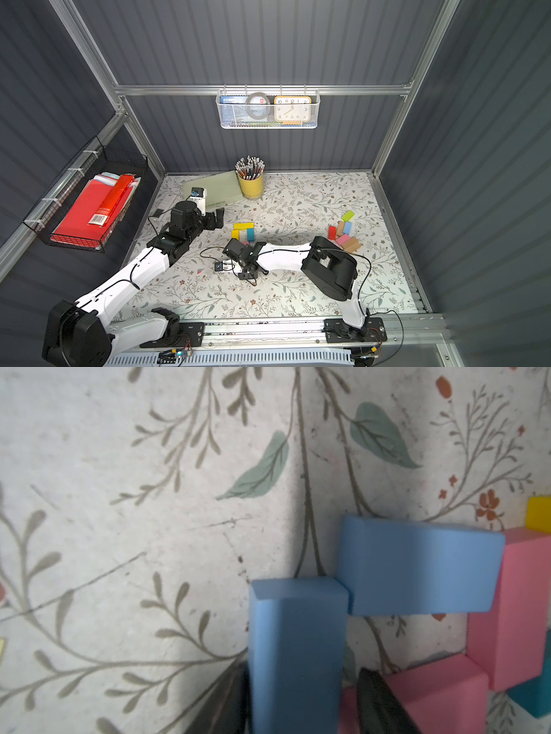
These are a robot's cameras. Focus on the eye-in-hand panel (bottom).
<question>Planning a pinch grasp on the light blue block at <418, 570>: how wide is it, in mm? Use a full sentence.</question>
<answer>For the light blue block at <418, 570>, the width is 30mm.</answer>
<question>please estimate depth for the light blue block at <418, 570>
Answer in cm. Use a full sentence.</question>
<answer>The light blue block at <418, 570> sits 9.5cm from the camera.</answer>
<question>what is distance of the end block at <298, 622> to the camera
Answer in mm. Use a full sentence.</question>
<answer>From where the picture was taken, the end block at <298, 622> is about 81mm away.</answer>
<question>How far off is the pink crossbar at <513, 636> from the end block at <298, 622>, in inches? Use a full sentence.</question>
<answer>The end block at <298, 622> and the pink crossbar at <513, 636> sit about 3.8in from each other.</answer>
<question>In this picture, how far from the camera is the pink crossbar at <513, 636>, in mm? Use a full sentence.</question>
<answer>The camera is separated from the pink crossbar at <513, 636> by 117mm.</answer>
